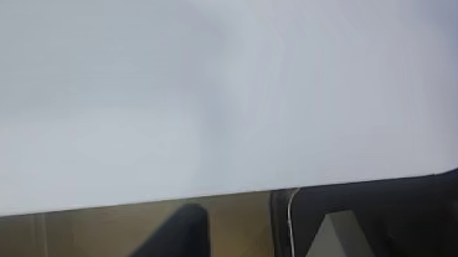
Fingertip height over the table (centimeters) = 18
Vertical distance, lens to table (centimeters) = 30
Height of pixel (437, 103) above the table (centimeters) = 0
